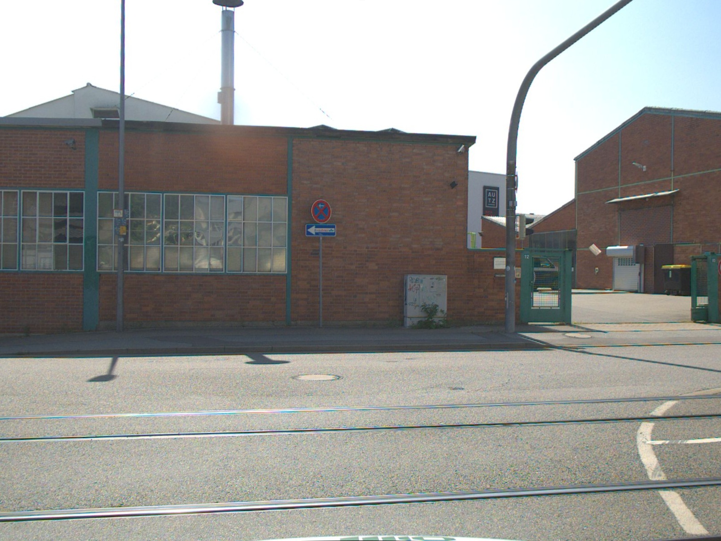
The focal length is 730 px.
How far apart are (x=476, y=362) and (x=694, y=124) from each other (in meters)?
25.2

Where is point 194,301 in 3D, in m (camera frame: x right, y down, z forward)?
(-4.36, 0.77, 19.06)

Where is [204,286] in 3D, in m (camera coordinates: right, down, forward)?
(-4.09, 0.39, 19.08)

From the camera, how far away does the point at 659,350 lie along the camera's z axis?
52.9 ft

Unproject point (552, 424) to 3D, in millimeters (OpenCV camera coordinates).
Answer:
(1923, 1472, 7316)

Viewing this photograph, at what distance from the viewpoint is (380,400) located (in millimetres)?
8753

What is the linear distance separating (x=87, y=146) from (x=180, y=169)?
237 centimetres

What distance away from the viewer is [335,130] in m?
19.5

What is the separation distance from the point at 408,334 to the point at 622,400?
384 inches

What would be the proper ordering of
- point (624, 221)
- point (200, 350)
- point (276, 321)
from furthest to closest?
1. point (624, 221)
2. point (276, 321)
3. point (200, 350)

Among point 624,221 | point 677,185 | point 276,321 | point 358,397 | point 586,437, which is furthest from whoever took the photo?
point 624,221

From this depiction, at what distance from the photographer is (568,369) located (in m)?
11.9

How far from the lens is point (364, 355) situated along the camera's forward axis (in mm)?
14938

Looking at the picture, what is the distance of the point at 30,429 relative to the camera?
7.00m

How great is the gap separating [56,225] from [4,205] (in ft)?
13.9

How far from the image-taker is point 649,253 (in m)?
36.2

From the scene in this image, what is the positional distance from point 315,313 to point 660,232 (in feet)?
73.8

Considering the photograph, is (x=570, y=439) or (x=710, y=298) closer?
(x=570, y=439)

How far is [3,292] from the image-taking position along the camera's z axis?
729 inches

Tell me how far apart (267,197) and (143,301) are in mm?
4132

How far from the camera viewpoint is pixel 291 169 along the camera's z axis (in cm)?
1948

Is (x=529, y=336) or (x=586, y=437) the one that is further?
(x=529, y=336)

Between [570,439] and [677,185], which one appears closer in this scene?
[570,439]
